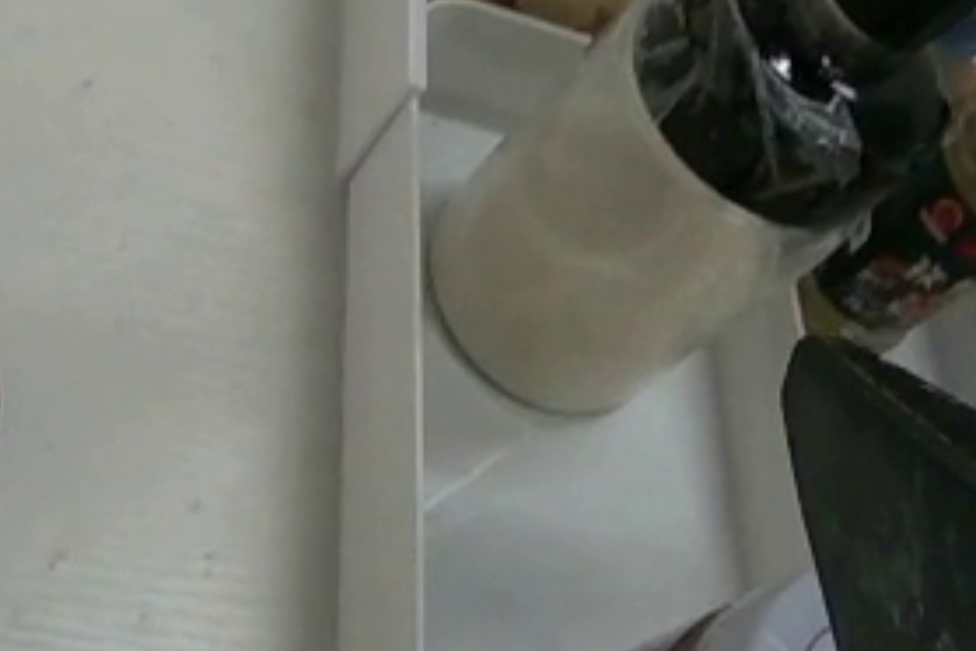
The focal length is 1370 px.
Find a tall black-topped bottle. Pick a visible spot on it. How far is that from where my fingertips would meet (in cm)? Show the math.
Where the fingertips would meet: at (381, 371), depth: about 14.9 cm
Tall black-topped bottle: at (743, 113), depth: about 23.3 cm
Ahead = object depth - fingertip depth = 23.3 - 14.9 = 8.4 cm
Right of the fingertips: about 5.9 cm
Down from the fingertips: about -3.5 cm
Straight-line distance = sqrt(ahead^2 + right^2 + down^2) = sqrt(8.4^2 + 5.9^2 + (-3.5)^2) = 10.8 cm
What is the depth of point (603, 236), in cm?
26.6
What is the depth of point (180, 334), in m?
0.288
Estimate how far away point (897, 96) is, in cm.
23.8
